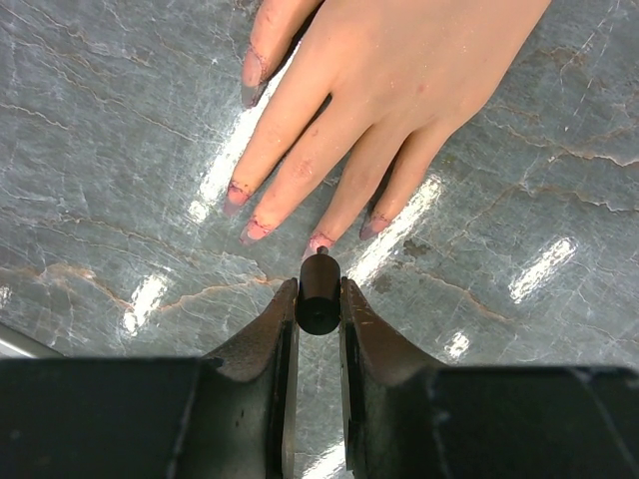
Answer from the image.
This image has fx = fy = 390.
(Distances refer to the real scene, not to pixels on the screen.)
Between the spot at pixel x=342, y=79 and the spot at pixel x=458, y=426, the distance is 12.7 cm.
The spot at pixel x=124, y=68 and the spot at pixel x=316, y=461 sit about 26.2 cm from each other.
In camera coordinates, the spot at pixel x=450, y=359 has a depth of 22.8 cm.
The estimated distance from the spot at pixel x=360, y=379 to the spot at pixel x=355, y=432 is 2.2 cm.
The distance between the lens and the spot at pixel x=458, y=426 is 3.6 cm.
